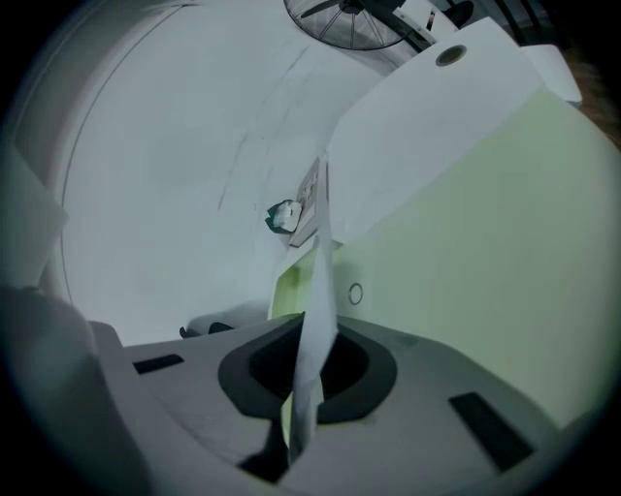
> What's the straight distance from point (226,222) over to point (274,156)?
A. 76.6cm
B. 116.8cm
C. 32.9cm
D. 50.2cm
C
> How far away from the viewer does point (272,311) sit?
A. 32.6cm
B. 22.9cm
A
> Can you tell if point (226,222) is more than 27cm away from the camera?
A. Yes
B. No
A
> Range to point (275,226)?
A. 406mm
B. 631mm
A
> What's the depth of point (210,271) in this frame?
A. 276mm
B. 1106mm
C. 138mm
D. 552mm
D
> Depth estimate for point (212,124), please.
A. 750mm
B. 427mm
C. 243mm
B
